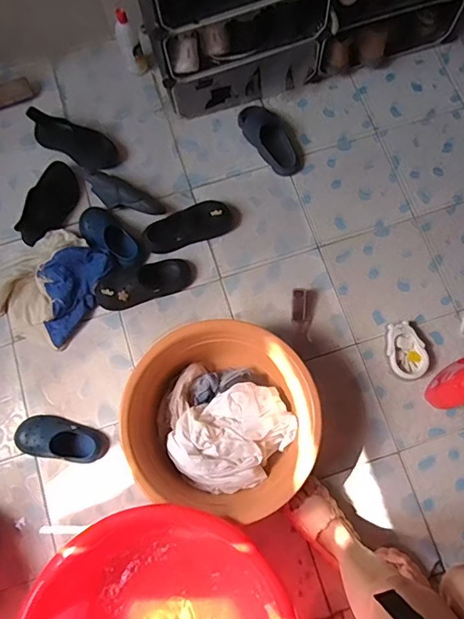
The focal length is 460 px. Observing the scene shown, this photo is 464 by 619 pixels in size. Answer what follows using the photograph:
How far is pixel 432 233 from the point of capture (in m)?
1.374

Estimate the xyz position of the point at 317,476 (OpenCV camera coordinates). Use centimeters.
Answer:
(22.5, 43.5, 120.0)

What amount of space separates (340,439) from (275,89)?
106.7cm

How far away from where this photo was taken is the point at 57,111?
1.509 m

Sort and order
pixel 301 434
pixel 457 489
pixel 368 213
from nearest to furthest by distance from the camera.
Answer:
pixel 301 434, pixel 457 489, pixel 368 213

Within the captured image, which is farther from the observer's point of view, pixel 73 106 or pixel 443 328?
pixel 73 106

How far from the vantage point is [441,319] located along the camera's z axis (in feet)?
4.255

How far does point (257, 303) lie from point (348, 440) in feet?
1.476

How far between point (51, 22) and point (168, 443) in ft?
4.440

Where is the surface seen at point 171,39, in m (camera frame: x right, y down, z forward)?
(-0.150, -0.679, 1.184)

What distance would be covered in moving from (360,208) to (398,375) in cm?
51.2

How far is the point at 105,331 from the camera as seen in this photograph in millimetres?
1314

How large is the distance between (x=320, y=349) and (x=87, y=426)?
2.172 feet

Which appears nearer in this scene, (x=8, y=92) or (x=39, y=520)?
(x=39, y=520)

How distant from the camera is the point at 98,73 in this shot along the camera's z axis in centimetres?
152.6

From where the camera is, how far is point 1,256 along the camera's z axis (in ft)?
4.528

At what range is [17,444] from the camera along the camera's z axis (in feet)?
3.938

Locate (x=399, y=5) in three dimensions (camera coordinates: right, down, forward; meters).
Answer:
(0.485, -0.877, 1.339)

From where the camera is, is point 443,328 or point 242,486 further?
point 443,328

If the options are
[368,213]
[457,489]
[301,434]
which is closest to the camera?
[301,434]

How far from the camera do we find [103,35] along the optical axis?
1.529m

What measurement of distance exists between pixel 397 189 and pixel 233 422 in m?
0.862

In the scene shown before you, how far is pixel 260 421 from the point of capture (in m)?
1.142
